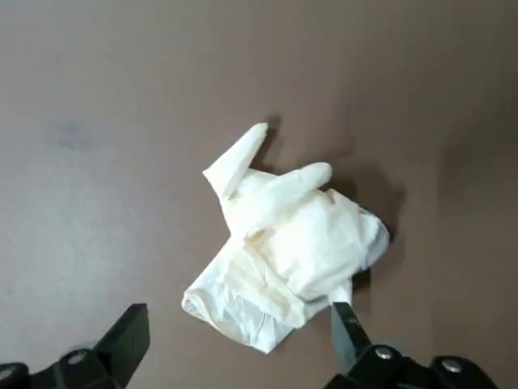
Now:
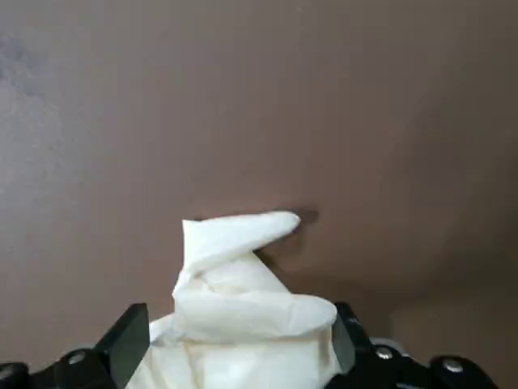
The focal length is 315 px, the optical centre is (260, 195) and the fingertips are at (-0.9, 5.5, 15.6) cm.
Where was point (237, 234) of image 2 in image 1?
[236, 155]
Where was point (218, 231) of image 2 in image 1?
[224, 160]
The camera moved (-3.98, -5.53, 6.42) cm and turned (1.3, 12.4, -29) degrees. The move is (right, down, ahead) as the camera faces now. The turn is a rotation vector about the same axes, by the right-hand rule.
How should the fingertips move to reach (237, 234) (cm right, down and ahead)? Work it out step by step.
In image 1: (236, 155)
Lens distortion: small
Corrected for the turn = (236, 155) rotated by (-1.3, -12.4, 29) degrees = (190, 137)
Disparity in y = 137 - 234 = -97 px
Pixels from centre = 137 - 195 = -58 px
Depth = (focal length · move down - pixels from centre · move ahead) / disparity = (315 · (-5.53) - (-58) · 6.42) / (-97) = (-1741.95 - (-372.36)) / (-97) = -1369.59 / (-97) = 14.1 cm
Right of the camera = (x - centre x) · depth / focal length = (237 - 260) · 14.1 / 315 = -1.0 cm
Down from the camera = (y - centre y) · depth / focal length = (234 - 195) · 14.1 / 315 = 1.7 cm
Offset = (right, down, depth) - fingertips = (-1.0, 1.7, 14.1) - (-0.9, 5.5, 15.6) = (-0.1, -3.8, -1.5) cm
If I closed now, would that point be between the fingertips? no
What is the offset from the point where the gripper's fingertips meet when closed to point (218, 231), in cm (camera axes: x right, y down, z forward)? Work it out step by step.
In image 1: (224, 160)
Lens distortion: small
Corrected for the turn = (224, 160) rotated by (-1.3, -12.4, 29) degrees = (176, 135)
Disparity in y = 135 - 231 = -96 px
Pixels from centre = 135 - 195 = -60 px
Depth = (focal length · move down - pixels from centre · move ahead) / disparity = (315 · (-5.53) - (-60) · 6.42) / (-96) = (-1741.95 - (-385.2)) / (-96) = -1356.75 / (-96) = 14.1 cm
Right of the camera = (x - centre x) · depth / focal length = (218 - 260) · 14.1 / 315 = -1.9 cm
Down from the camera = (y - centre y) · depth / focal length = (231 - 195) · 14.1 / 315 = 1.6 cm
Offset = (right, down, depth) - fingertips = (-1.9, 1.6, 14.1) - (-0.9, 5.5, 15.6) = (-1.0, -3.9, -1.5) cm
If I closed now, would that point be between the fingertips? no
